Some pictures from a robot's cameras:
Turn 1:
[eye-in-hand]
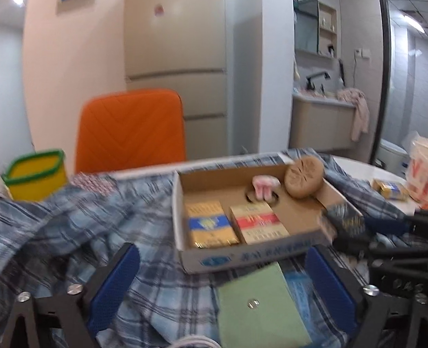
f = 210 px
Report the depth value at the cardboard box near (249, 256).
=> 21.4 cm.
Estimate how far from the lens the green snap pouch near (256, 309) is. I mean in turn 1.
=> 15.2 cm.
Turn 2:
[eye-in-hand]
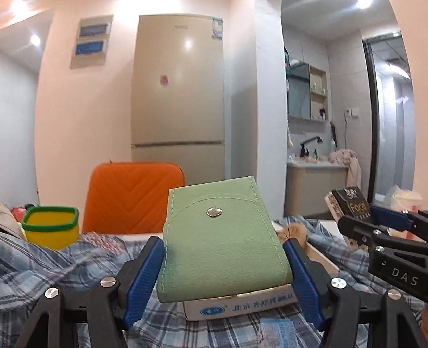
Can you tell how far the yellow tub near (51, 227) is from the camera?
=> 31.1 cm.
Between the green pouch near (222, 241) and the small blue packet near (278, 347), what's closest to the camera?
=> The green pouch.
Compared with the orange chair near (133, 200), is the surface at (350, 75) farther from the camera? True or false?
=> True.
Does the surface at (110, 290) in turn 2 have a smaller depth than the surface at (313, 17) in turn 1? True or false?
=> True.
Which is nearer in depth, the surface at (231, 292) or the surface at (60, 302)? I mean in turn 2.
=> The surface at (60, 302).
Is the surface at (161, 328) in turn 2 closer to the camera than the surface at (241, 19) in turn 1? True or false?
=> True.
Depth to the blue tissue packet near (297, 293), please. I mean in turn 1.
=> 15.6 cm.
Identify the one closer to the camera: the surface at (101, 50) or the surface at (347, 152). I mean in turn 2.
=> The surface at (101, 50).
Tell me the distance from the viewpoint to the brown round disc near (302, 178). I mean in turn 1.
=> 34.1 cm.
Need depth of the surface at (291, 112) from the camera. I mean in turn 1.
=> 145.0 cm.
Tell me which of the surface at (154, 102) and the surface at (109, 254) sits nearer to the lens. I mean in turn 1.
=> The surface at (109, 254).
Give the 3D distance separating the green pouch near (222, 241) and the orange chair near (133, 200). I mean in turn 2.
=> 53.9 cm.
